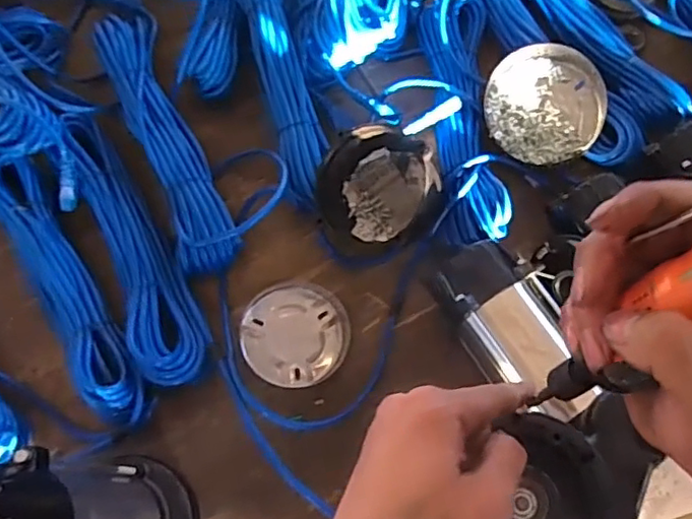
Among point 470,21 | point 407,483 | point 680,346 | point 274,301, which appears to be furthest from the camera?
point 470,21

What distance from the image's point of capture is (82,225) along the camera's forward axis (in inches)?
28.62

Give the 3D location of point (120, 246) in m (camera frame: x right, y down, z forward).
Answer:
(-0.238, -0.014, 0.702)

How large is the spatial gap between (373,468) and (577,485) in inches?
5.60

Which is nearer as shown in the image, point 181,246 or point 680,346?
point 680,346

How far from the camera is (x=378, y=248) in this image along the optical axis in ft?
2.123

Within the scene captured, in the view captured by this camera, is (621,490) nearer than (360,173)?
Yes

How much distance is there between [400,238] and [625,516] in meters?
0.343

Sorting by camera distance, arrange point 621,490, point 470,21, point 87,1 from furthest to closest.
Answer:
1. point 87,1
2. point 470,21
3. point 621,490

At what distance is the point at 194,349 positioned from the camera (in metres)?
0.641

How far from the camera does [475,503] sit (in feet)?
0.841

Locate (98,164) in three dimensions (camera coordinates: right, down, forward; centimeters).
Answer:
(-27.9, -10.9, 75.3)

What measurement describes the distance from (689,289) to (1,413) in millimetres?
636

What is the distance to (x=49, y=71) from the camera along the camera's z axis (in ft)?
2.696

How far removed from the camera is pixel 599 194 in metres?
0.596

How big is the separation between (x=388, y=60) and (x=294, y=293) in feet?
1.132

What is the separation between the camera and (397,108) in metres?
0.735

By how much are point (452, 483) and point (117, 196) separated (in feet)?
1.895

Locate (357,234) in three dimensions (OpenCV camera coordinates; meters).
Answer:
(0.014, -0.027, 0.650)

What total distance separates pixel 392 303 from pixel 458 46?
33.5 centimetres

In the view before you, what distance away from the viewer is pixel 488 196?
638mm

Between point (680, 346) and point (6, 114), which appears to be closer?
point (680, 346)

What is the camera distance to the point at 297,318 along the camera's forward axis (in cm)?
64.9
